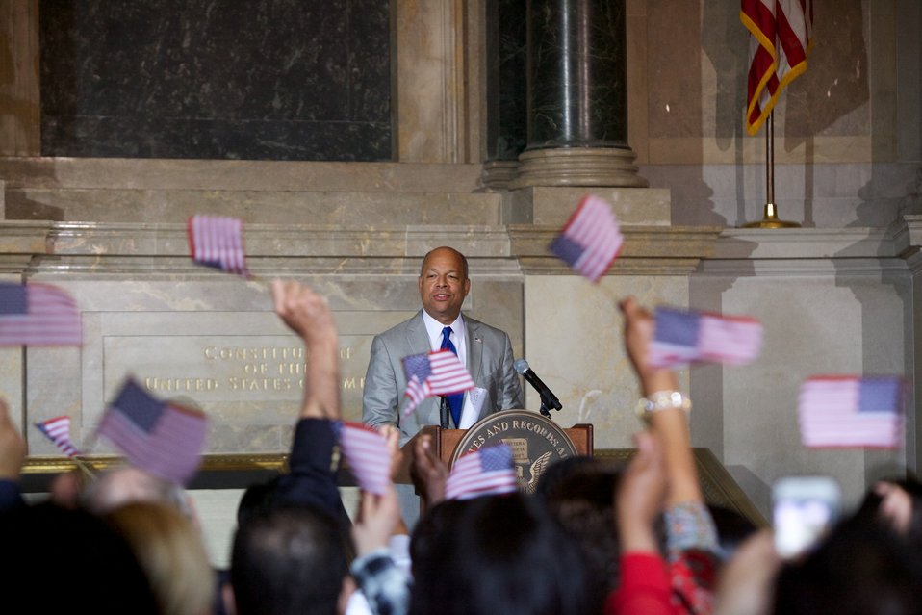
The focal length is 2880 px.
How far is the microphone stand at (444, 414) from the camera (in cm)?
1339.8
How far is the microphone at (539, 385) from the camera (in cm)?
1249.2
